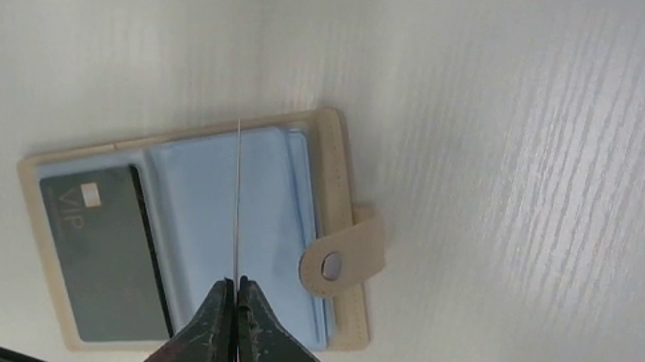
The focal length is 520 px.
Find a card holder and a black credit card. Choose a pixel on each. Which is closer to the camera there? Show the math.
Card holder: pixel (308, 228), depth ≈ 21.4 cm
Black credit card: pixel (95, 208), depth ≈ 24.4 cm
Comparison: 21.4 < 24.4
Closer: card holder
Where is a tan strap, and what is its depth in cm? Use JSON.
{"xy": [344, 258], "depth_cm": 19.4}
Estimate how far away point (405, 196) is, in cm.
20.4
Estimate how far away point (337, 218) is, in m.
0.21
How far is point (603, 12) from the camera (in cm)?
16.8
